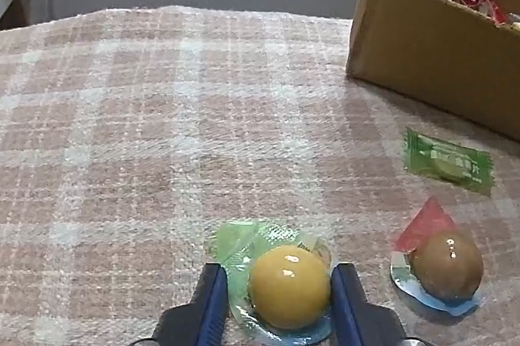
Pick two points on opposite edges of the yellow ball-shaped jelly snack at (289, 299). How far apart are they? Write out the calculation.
Actual size ~ 2.7 cm
Endpoints: (289, 245), (289, 329)
Apparent size = 329 - 245 = 84 px
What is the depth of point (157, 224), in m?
0.141
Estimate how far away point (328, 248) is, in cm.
14.5
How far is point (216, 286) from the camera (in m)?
0.111
